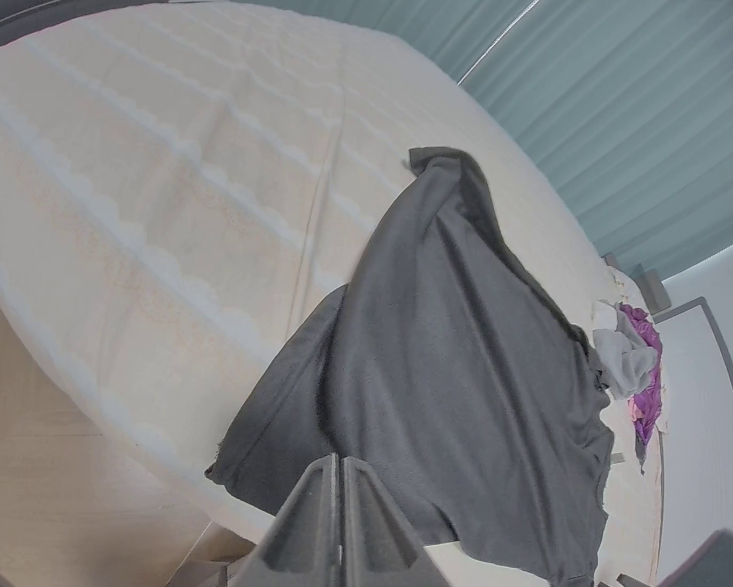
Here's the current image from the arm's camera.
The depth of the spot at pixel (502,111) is 1.28 meters.
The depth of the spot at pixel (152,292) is 0.12 meters.
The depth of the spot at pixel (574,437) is 0.30 meters.
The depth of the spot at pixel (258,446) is 0.12 meters.
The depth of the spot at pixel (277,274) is 0.17 meters.
